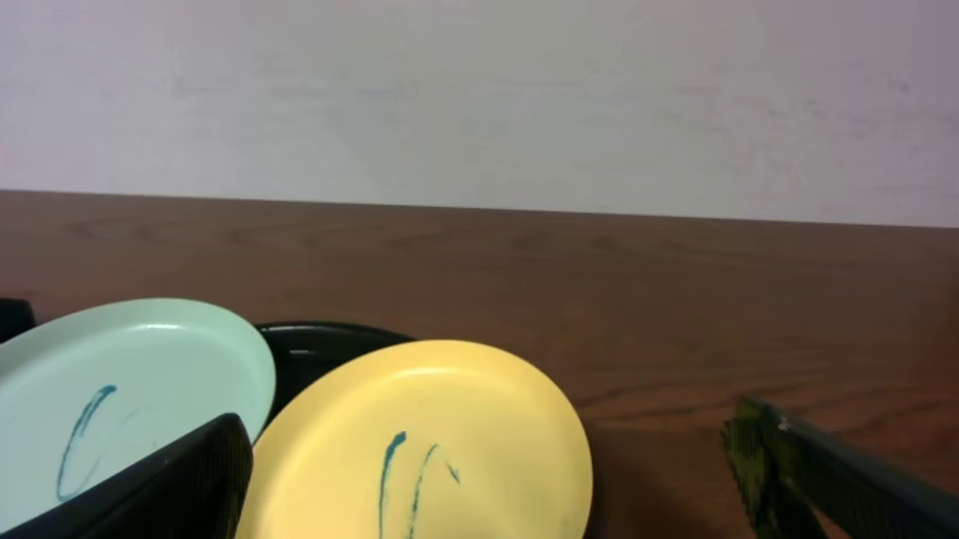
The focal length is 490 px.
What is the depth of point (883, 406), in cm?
33.1
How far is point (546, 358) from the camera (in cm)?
37.4
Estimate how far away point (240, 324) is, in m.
0.34
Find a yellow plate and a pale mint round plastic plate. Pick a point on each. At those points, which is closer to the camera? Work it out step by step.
Yellow plate: at (427, 448), depth ≈ 27.7 cm
Pale mint round plastic plate: at (125, 373), depth ≈ 31.8 cm
Depths: 27.7 < 31.8
Closer: yellow plate
